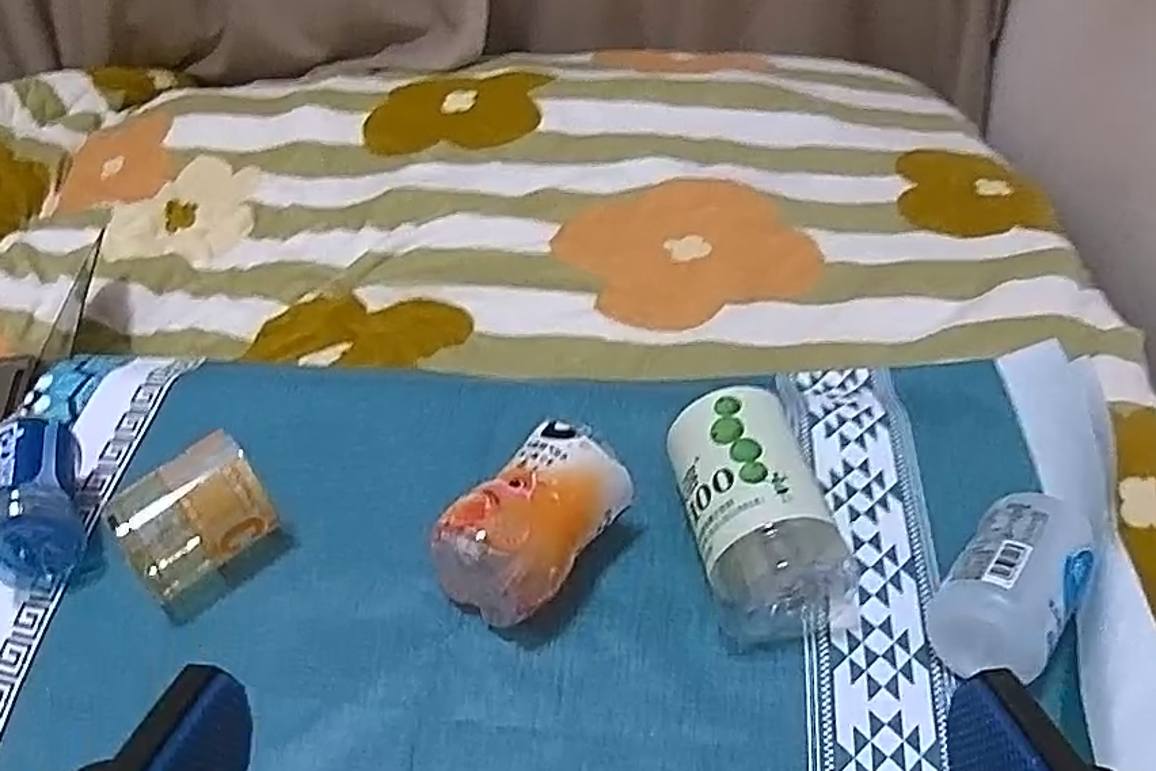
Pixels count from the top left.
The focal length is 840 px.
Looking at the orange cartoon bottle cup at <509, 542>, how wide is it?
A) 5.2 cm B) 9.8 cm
A)
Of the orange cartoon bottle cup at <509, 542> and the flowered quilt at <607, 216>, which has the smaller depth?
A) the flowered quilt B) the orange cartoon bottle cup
B)
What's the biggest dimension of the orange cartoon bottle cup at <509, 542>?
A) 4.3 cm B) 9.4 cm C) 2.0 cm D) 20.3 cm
B)
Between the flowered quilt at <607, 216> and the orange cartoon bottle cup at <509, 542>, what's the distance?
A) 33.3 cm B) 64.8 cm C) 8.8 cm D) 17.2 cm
B)
